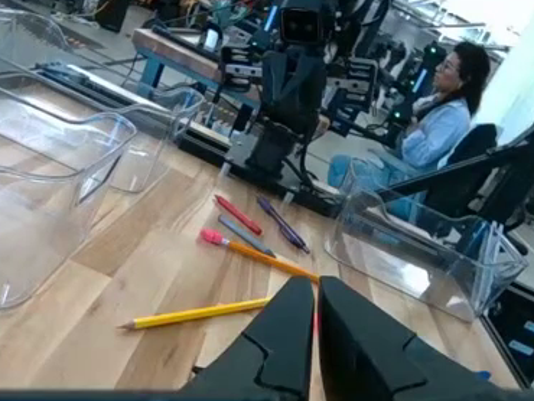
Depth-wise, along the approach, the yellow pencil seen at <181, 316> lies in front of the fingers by 22 centimetres.
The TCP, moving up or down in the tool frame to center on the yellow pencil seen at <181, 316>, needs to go 14 centimetres down.
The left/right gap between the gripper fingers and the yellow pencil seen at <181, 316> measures 9 centimetres to the left.
